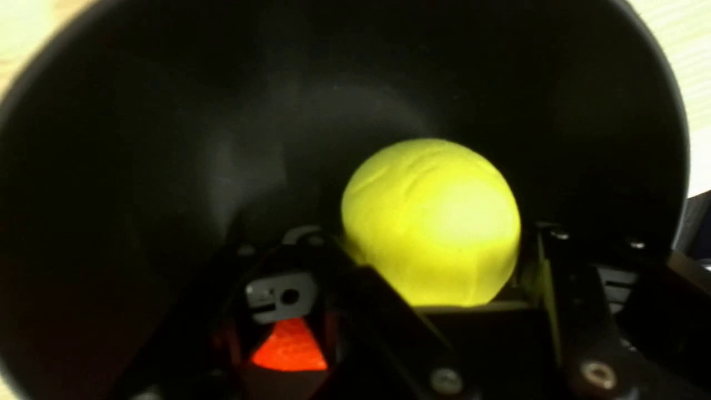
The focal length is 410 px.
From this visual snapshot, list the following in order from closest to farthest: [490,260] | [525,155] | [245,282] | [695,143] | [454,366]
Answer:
[454,366], [245,282], [490,260], [525,155], [695,143]

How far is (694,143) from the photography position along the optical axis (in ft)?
0.594

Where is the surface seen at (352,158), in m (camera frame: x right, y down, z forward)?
(-0.002, -0.017, 0.155)

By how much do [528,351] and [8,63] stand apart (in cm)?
15.6

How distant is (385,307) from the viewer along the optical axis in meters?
0.085

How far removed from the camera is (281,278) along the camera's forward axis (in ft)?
0.351

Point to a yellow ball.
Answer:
[430,216]

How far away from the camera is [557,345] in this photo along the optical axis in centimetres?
7.6

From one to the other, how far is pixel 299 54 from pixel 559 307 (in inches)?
4.06

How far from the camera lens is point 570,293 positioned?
89 mm

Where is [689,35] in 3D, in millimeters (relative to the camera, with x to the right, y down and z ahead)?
(126, -63, 155)

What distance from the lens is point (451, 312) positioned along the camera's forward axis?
9.1cm

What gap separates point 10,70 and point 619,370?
16.7 cm

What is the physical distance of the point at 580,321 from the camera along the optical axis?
0.264ft

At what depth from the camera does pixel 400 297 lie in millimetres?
89

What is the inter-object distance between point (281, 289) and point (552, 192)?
0.335 feet

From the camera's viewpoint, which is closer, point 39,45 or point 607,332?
point 607,332

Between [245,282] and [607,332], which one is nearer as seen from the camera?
[607,332]
